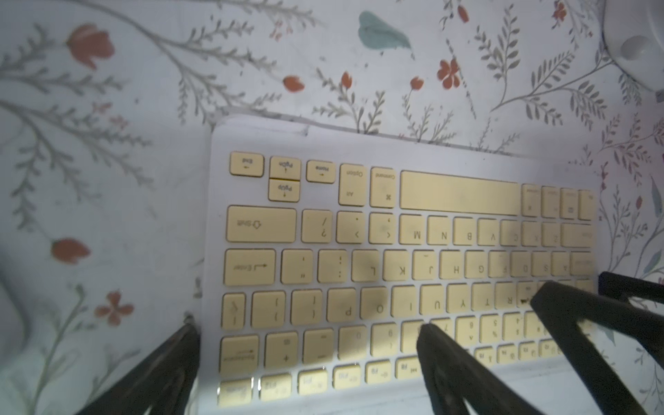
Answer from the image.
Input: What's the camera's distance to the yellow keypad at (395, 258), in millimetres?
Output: 106 mm
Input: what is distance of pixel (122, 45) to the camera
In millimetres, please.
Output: 88 mm
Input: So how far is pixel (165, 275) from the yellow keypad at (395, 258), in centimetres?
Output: 9.5 cm
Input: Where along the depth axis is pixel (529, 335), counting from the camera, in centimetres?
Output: 12.5 cm
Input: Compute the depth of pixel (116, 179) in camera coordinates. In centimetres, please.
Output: 8.7 cm
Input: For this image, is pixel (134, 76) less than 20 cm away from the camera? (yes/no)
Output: yes
